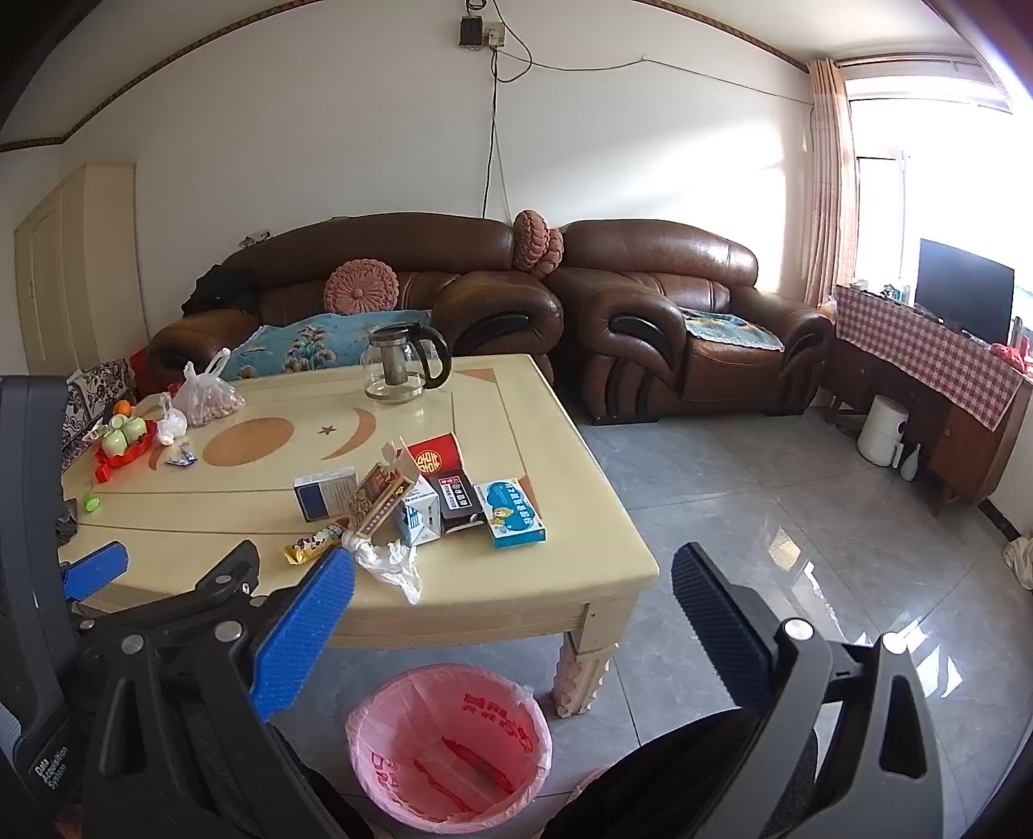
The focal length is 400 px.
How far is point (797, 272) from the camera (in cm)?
232.7
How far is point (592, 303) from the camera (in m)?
1.46
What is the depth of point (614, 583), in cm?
40.4
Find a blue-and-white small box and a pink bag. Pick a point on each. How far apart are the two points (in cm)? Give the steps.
Blue-and-white small box: at (514, 523), depth ~ 45.3 cm
Pink bag: at (450, 747), depth ~ 57.0 cm
Offset across the image ~ 49.7 cm
Depth offset = 57.0 - 45.3 = 11.7 cm
Distance = sqrt(offset across the image**2 + depth offset**2) = sqrt(49.7**2 + 11.7**2) = 51.1 cm
